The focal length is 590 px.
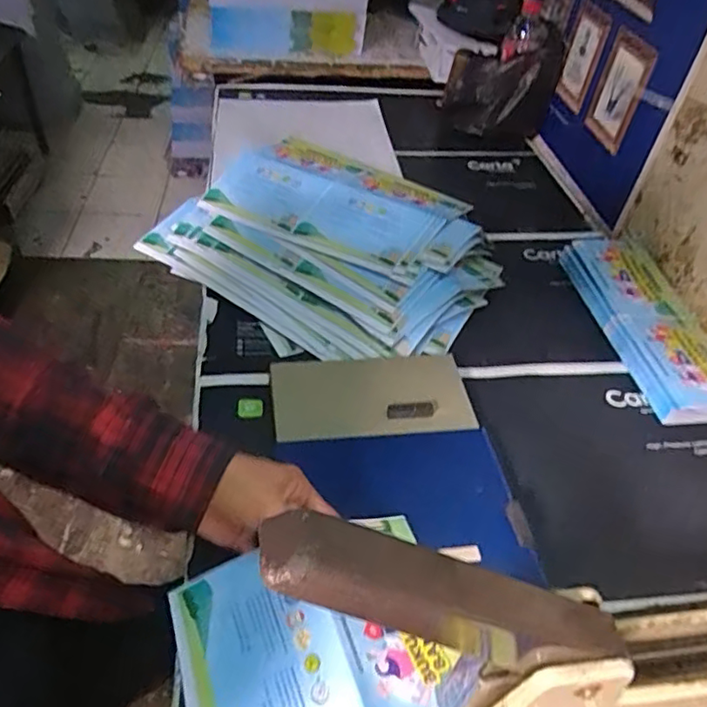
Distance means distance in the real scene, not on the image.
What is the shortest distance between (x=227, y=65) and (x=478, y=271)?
0.853 metres

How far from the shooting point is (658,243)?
86.6cm

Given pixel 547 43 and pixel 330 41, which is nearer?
pixel 547 43

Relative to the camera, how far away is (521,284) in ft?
2.660

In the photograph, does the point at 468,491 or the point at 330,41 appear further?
the point at 330,41

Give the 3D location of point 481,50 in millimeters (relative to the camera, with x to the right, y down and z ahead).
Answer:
(255, -608, 1215)

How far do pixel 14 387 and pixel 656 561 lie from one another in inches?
22.14

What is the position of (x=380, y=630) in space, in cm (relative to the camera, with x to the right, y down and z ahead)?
(1.9, 19.7, 40.8)

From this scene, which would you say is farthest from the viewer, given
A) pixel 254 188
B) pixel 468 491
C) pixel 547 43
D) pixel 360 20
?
pixel 360 20

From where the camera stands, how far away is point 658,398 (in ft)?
2.189

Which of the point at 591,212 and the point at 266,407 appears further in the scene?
the point at 591,212

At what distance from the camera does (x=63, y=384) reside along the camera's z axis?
39.8cm

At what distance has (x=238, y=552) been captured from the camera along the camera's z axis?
43.6 cm

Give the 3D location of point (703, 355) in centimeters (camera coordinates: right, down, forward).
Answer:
(40.6, 0.3, 69.3)

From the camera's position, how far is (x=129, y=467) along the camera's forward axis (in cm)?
39.4

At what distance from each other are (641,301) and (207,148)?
239.2 cm

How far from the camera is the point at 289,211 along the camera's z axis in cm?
78.5

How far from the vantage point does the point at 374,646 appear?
0.397 m

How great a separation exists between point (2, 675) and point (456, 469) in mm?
472

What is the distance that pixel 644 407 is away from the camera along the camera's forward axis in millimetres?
663

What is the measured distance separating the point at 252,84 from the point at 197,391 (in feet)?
2.905

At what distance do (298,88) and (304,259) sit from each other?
0.683m

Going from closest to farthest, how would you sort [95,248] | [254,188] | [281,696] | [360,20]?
[281,696] → [254,188] → [360,20] → [95,248]
